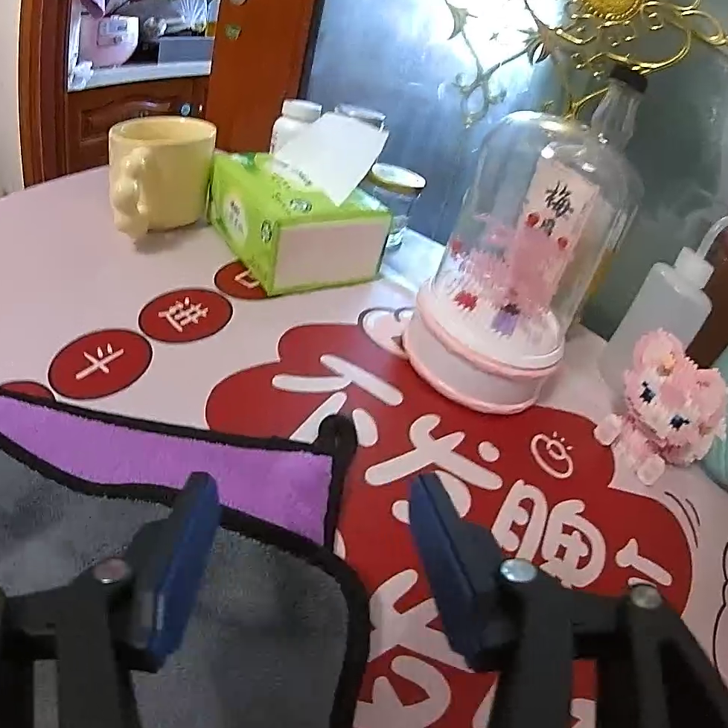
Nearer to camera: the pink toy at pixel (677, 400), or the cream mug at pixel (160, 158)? the pink toy
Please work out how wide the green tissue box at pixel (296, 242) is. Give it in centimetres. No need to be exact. 8 centimetres
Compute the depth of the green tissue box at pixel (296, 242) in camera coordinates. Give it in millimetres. 296 millimetres
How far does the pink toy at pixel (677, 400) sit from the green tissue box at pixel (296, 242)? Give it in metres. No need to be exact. 0.27 metres
